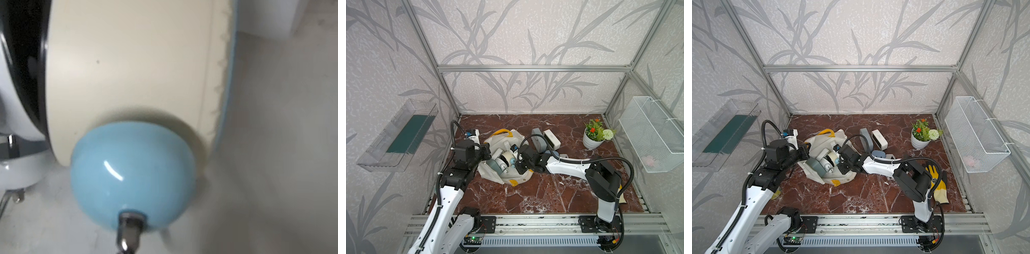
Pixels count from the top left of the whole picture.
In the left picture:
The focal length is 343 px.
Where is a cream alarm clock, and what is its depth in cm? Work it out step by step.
Pixel: (137, 22)
Edges: (43, 67), (228, 85)
Apparent size = √((228 - 43)² + (85 - 67)²) = 186 px
True size ≈ 5.2 cm
Depth = focal length × true size / apparent size = 343 × 5.2 / 186 = 9.6 cm
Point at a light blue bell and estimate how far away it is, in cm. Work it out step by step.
Pixel: (133, 177)
Edges: (70, 175), (196, 175)
Apparent size = 196 - 70 = 126 px
True size ≈ 3.4 cm
Depth = focal length × true size / apparent size = 343 × 3.4 / 126 = 9.3 cm
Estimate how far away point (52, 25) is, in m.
0.098
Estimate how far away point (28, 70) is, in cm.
11.5
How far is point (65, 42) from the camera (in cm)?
9.7
